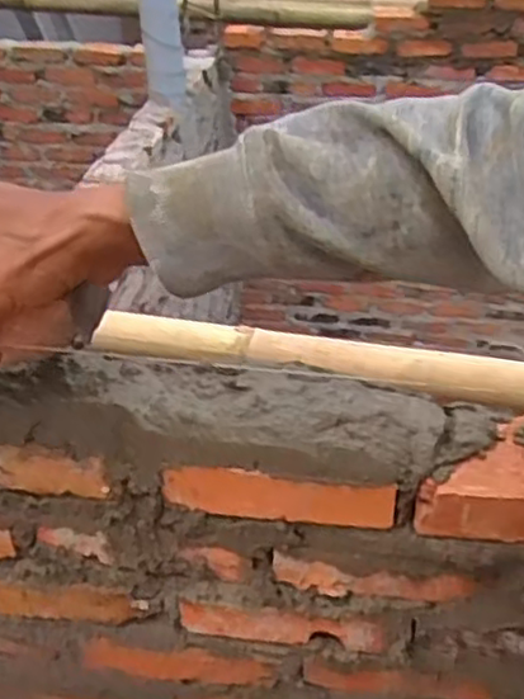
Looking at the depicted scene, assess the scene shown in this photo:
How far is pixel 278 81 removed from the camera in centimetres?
254.6

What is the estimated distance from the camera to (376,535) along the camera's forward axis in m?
0.55

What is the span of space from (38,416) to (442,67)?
7.033 feet

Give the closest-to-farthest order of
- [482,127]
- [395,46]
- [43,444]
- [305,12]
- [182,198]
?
[482,127], [182,198], [43,444], [395,46], [305,12]

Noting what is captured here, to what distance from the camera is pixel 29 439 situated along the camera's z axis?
55.7 centimetres

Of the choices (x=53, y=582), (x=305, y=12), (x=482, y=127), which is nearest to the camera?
(x=482, y=127)

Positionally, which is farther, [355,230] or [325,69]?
[325,69]

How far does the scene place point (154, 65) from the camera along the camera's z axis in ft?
6.98

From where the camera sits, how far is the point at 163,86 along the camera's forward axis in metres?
2.17

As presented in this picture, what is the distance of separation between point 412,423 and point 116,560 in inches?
9.47

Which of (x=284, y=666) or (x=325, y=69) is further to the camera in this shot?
(x=325, y=69)

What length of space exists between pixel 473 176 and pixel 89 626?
482mm

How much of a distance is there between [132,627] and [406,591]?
0.22 meters

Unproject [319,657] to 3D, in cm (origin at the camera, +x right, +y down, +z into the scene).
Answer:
(4.6, 23.6, 63.7)

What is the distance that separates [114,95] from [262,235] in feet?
8.26

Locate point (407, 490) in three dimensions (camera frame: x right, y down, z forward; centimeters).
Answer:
(9.5, 9.0, 52.1)

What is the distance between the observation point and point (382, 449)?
0.52 meters

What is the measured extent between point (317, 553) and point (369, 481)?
82mm

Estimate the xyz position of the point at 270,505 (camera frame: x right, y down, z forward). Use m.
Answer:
(0.007, 0.103, 0.549)

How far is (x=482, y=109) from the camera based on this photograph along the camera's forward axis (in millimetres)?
367

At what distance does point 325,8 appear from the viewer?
2.72 meters

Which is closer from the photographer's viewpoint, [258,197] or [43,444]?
[258,197]

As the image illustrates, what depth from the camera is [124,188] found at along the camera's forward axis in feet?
1.40
